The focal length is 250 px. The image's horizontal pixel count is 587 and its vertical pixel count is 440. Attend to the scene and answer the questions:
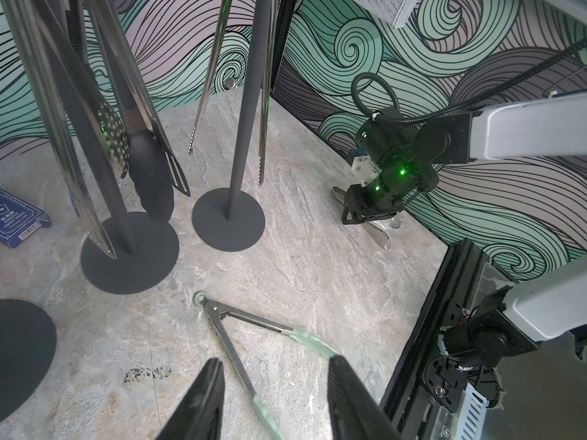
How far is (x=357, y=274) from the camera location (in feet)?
1.678

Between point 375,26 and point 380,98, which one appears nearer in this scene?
point 375,26

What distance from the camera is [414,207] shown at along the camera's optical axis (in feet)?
2.414

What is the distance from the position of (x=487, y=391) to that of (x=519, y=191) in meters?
0.392

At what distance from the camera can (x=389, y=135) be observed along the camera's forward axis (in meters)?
0.405

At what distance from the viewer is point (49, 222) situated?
1.174 ft

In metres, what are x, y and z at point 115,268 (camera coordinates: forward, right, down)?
(0.361, -0.276, 0.071)

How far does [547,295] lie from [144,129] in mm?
487

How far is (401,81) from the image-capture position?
0.615 m

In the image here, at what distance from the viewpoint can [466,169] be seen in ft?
2.024

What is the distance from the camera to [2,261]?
1.044 ft

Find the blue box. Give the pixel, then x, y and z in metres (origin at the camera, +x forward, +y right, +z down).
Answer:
[3,213], at (0.333, -0.429, -0.010)

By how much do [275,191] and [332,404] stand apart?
48.9 cm

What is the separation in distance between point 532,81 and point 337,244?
451mm

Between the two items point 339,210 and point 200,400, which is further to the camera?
point 339,210

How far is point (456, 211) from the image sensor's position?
67.1 centimetres

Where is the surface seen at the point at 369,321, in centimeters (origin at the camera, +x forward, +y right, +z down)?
(46.3, 13.8, 17.6)

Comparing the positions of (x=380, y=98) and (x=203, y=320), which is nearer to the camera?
(x=203, y=320)
